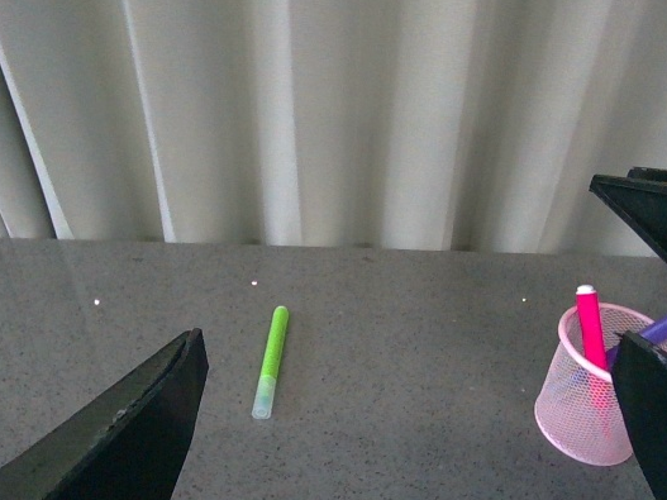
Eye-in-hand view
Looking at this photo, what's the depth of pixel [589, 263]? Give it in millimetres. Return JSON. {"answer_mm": 630}
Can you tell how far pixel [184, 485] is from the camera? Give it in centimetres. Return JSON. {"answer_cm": 37.2}
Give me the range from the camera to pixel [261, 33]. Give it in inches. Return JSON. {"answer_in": 20.7}
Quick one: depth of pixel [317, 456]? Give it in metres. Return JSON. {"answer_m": 0.393}
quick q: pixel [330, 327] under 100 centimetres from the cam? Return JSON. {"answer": true}
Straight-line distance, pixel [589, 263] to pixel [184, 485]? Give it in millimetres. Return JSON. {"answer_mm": 529}
